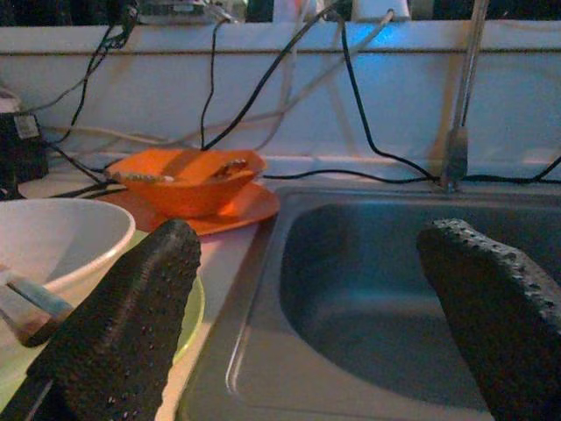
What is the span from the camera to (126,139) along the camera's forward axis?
59.6cm

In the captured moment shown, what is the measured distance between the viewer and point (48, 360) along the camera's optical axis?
0.055 metres

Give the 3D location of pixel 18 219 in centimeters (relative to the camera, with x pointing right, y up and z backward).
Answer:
(-19.5, -0.7, -26.0)

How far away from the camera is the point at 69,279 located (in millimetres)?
163

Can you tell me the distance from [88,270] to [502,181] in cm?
59.0

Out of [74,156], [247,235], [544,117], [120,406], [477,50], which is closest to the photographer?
[120,406]

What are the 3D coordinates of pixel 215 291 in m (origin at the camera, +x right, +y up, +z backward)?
(-0.053, -0.064, -0.278)

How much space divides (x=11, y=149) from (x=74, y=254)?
40.7 cm

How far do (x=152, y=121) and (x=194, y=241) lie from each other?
1.782ft

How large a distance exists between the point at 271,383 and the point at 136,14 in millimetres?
503

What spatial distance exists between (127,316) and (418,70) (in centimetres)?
54.6

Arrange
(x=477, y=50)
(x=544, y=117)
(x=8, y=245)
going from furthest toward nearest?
(x=544, y=117) → (x=477, y=50) → (x=8, y=245)

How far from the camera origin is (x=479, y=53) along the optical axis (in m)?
0.501

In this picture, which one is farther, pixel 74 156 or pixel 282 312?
pixel 74 156

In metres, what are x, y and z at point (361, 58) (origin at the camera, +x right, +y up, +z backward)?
(0.116, 0.221, -0.511)

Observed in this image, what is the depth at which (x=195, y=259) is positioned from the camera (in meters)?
0.098

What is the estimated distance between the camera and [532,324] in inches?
2.41

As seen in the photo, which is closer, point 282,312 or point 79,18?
point 282,312

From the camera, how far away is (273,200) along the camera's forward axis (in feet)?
1.481

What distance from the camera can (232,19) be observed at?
0.533 meters

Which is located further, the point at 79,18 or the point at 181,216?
the point at 79,18

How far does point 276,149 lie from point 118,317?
20.98 inches

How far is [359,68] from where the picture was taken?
1.693ft
